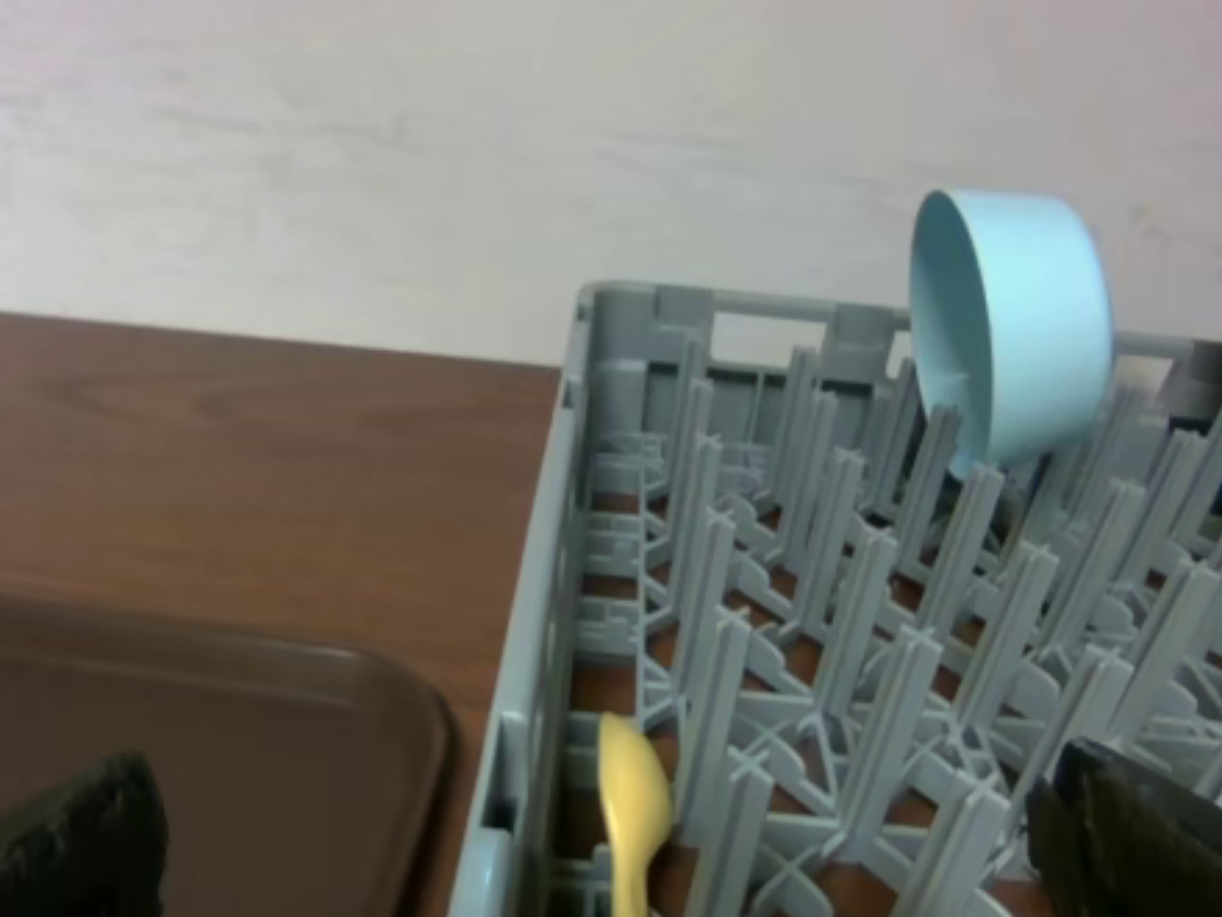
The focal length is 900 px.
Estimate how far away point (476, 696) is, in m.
0.342
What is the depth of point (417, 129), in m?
0.541
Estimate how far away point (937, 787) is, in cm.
30.0
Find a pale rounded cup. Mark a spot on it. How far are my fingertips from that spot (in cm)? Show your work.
Where the fingertips would meet: pixel (584, 827), depth ≈ 9.5 cm
Pale rounded cup: pixel (1012, 315), depth ≈ 31.2 cm
Ahead = object depth - fingertip depth = 31.2 - 9.5 = 21.7 cm
Right of the fingertips ≈ 14.9 cm
Down from the fingertips ≈ -9.8 cm
Distance = √(ahead² + right² + down²) = √(21.7² + 14.9² + (-9.8)²) = 28.1 cm
